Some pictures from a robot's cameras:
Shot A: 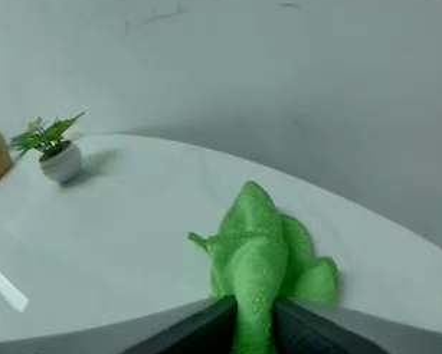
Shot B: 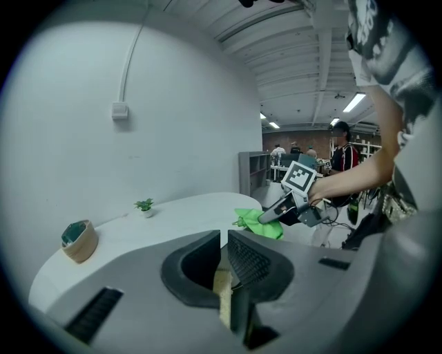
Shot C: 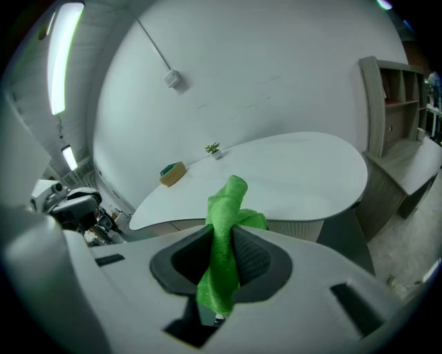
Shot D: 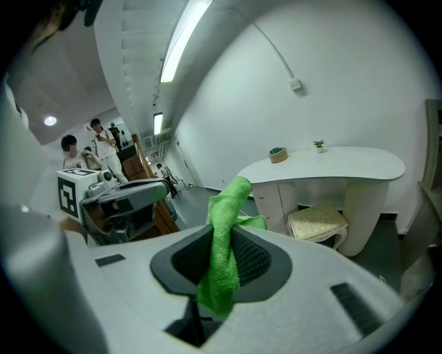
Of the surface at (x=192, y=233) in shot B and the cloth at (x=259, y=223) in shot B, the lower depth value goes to the cloth at (x=259, y=223) in shot B.
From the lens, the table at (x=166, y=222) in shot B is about 43.7 cm away.
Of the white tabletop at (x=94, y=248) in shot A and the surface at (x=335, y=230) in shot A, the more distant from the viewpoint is the white tabletop at (x=94, y=248) in shot A.
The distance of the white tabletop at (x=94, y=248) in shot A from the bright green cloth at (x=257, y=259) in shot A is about 16.4 cm.
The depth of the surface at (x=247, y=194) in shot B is 130.8 cm.
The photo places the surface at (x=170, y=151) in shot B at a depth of 65.5 cm.
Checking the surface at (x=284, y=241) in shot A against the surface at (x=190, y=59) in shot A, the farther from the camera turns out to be the surface at (x=190, y=59) in shot A.
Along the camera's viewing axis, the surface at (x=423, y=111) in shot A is 19.2 cm out.
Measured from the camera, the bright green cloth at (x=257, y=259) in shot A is 10.8 cm away.
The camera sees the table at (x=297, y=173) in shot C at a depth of 22.4 cm.
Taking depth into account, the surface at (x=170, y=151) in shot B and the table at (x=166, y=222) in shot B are 45.2 cm apart.
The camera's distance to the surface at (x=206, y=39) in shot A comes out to 24.3 cm.
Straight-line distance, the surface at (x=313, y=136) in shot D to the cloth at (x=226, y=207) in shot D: 108.4 cm.
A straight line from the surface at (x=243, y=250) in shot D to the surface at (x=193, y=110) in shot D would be 243.0 cm long.
